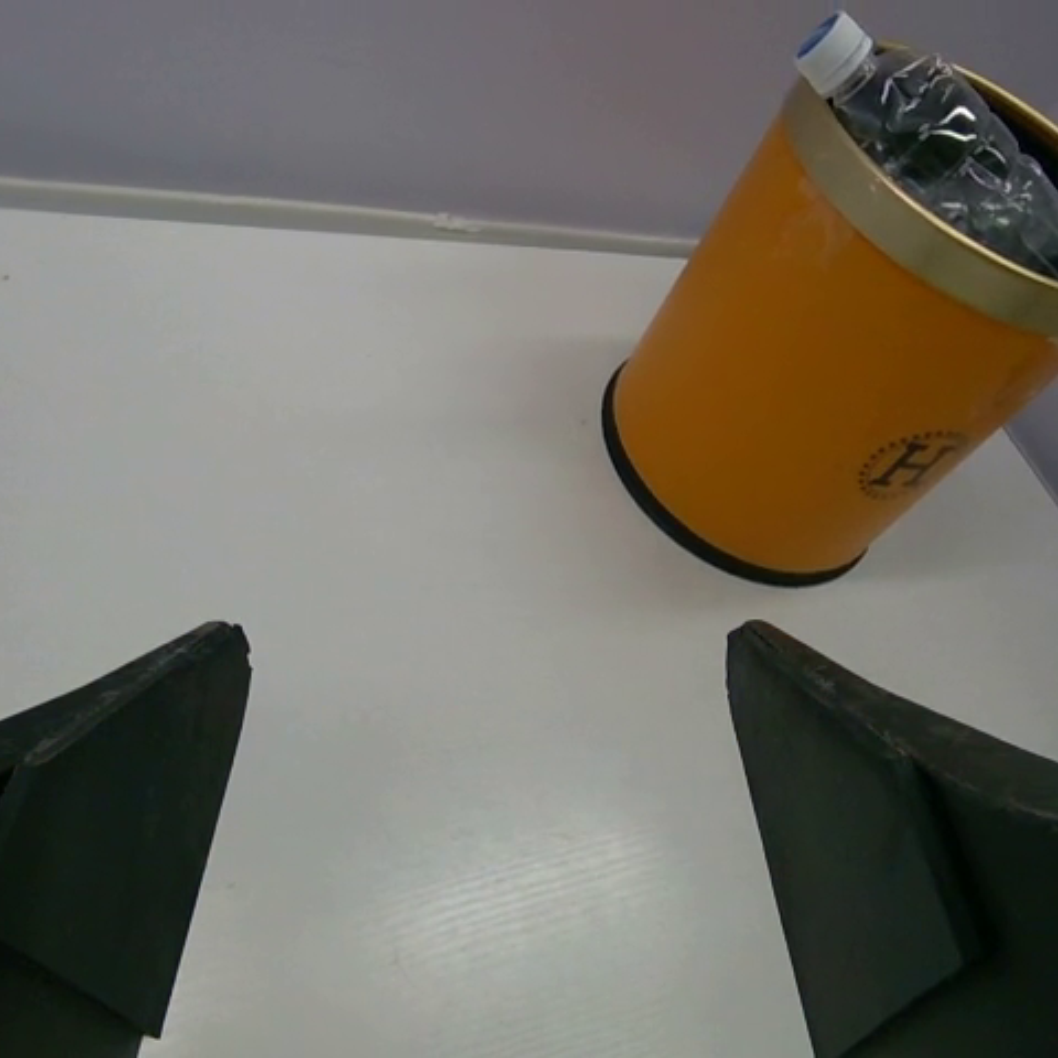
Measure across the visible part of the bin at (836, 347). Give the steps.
Real size ≈ 20.0 cm
Edges: (734, 186), (973, 446)
Size in the image = √((973 − 734)² + (446 − 186)²) = 353 px
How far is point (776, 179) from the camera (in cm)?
44.8
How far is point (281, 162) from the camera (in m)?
0.636
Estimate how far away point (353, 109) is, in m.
0.618
